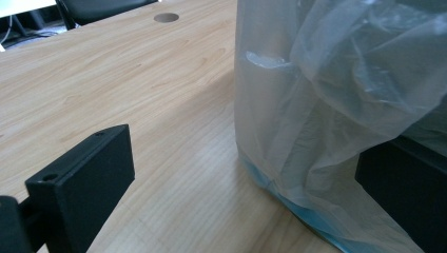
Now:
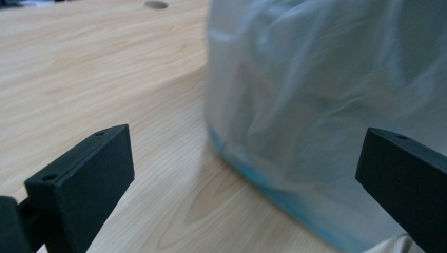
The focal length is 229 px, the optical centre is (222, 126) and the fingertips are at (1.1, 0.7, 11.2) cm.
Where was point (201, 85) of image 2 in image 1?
[232, 108]
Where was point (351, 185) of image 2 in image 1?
out of view
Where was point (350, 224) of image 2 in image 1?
out of view
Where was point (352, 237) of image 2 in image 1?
out of view
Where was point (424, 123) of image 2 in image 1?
out of view
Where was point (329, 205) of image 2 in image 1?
out of view
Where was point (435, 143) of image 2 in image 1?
out of view
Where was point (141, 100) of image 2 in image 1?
[165, 137]
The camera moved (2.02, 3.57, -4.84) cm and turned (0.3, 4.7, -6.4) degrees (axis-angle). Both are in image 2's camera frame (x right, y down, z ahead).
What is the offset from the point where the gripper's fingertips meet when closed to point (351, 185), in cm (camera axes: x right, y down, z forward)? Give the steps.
Same point in image 1: out of view, so can't triangulate
Depth by eye ≈ 16.2 cm
Right of the camera = (x - centre x) * depth / focal length = (351 - 222) * 16.2 / 229 = 9.1 cm
Down from the camera = (y - centre y) * depth / focal length = (185 - 126) * 16.2 / 229 = 4.2 cm
From the fingertips = (right, down, depth) - fingertips = (9.1, 4.2, 16.2) - (1.1, 0.7, 11.2) = (8.0, 3.5, 5.0) cm
Between the fingers? no
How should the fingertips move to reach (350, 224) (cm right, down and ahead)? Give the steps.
Same point in image 1: out of view, so can't triangulate
Depth by eye ≈ 17.6 cm
Right of the camera ≈ 10.0 cm
Down from the camera ≈ 7.6 cm
From the fingertips = (right, down, depth) - fingertips = (10.0, 7.6, 17.6) - (1.1, 0.7, 11.2) = (8.9, 6.9, 6.4) cm
Between the fingers? no
